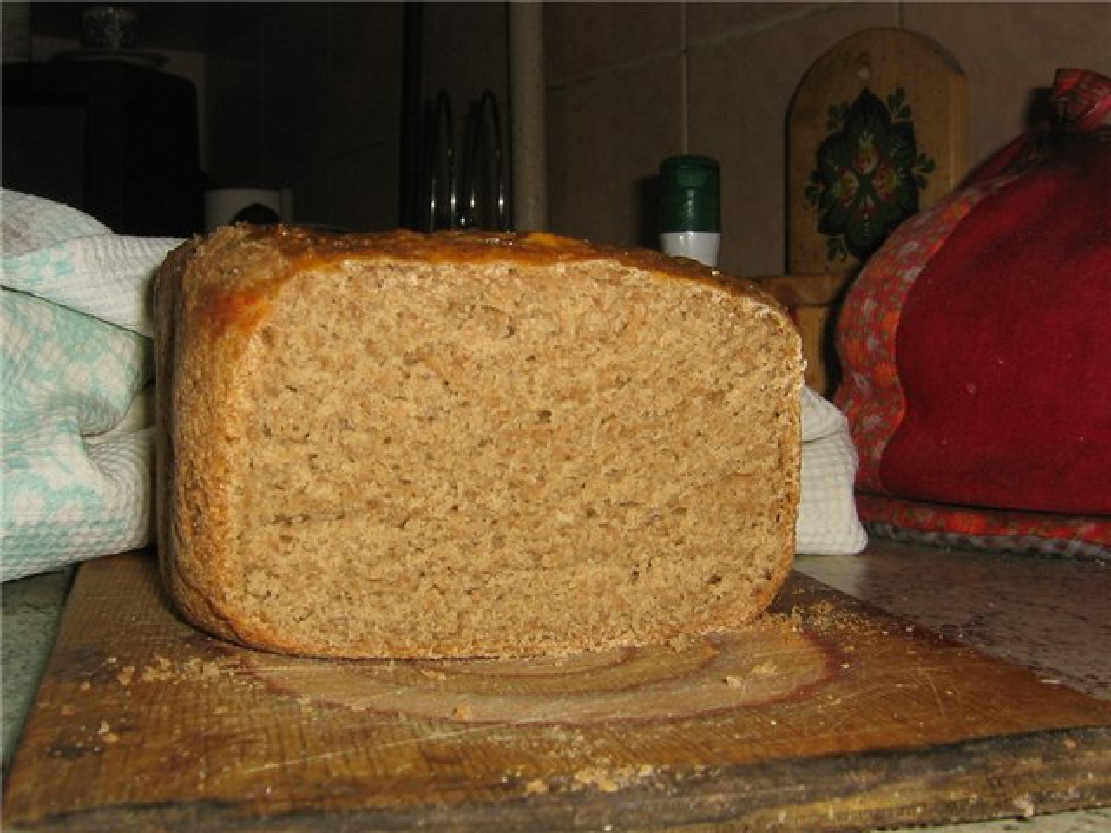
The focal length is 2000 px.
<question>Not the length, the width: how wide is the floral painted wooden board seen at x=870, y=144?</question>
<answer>Something like 74 millimeters.</answer>
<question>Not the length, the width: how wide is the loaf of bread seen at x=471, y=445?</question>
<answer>Something like 110 millimeters.</answer>
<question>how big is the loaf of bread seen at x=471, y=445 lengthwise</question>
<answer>It's about 169 millimeters long.</answer>
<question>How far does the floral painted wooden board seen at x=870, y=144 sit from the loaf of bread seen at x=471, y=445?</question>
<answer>~352 millimeters</answer>
